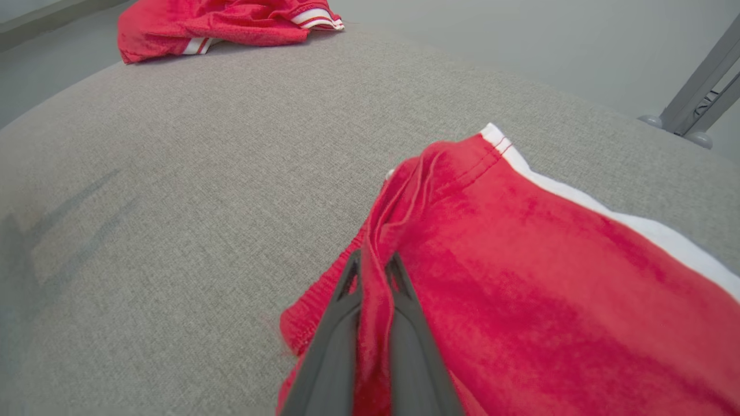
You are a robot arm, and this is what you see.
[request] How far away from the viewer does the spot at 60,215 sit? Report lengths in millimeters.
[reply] It's roughly 202 mm from the lens.
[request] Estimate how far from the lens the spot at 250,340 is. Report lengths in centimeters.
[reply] It's roughly 13.8 cm from the lens.
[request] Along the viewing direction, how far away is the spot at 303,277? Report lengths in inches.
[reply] Close to 5.9 in.
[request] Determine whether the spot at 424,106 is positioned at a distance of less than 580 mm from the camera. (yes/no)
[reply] Yes
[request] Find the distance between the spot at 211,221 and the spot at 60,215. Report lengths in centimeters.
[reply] About 13.3 cm apart.
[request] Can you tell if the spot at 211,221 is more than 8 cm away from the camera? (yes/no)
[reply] Yes
